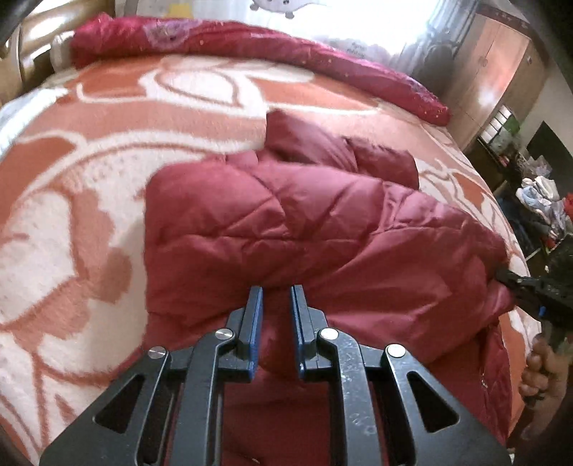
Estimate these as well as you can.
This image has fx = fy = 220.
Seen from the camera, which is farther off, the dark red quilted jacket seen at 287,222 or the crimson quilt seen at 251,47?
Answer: The crimson quilt.
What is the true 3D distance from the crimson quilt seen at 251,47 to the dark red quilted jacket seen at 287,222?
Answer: About 0.783 meters, straight-line.
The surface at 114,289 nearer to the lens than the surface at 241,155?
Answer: yep
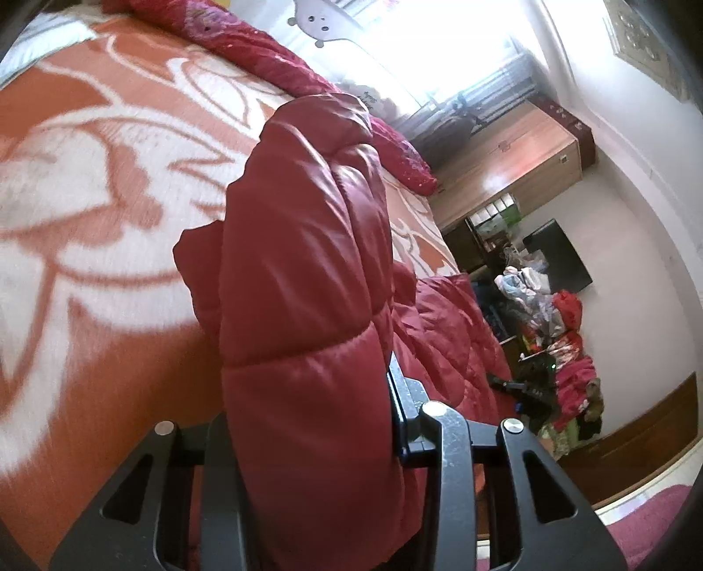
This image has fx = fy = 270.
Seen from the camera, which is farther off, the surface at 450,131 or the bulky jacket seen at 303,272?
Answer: The surface at 450,131.
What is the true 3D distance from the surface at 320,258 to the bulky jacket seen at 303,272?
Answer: About 0.008 meters, straight-line.
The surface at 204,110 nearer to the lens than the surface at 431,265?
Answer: yep
